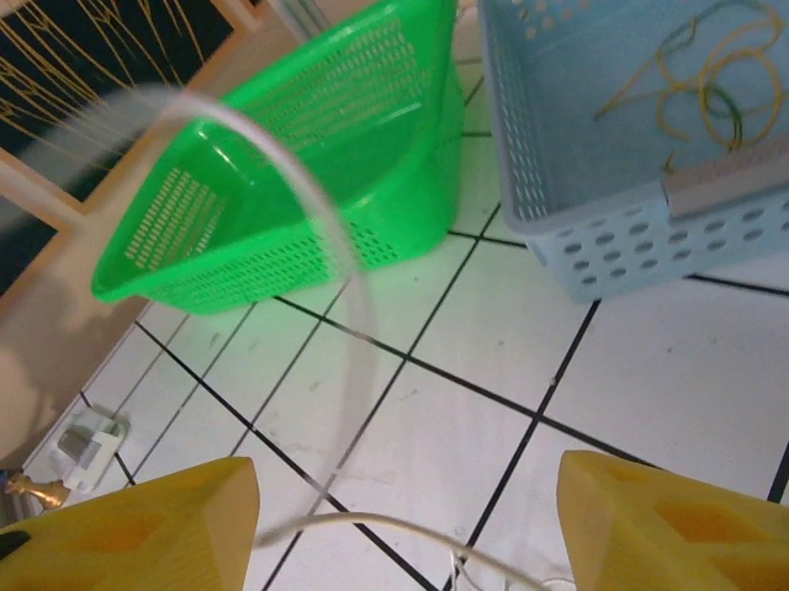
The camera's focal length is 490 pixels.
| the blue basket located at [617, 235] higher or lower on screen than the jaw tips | higher |
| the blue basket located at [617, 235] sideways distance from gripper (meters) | 0.099 right |
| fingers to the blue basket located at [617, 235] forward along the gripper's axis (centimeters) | 14.4 |
